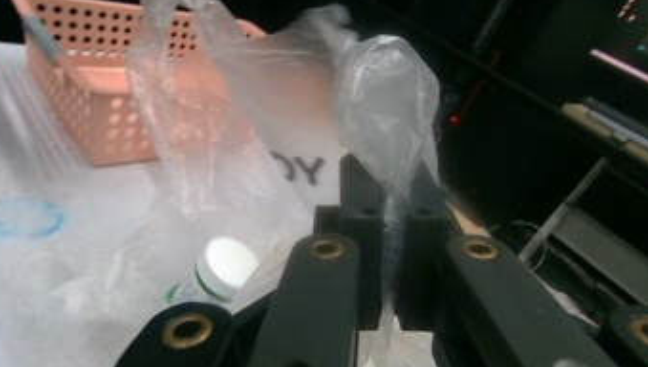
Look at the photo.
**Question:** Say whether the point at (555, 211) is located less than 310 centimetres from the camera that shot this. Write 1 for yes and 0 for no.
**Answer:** 1

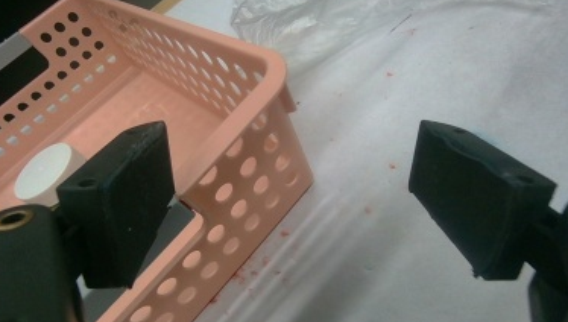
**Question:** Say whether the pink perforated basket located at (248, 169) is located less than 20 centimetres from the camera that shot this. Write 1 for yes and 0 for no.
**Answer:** 1

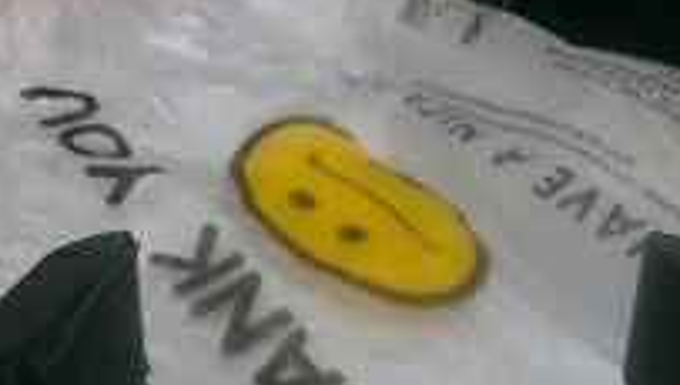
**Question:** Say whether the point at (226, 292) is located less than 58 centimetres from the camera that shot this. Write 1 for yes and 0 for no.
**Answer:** 1

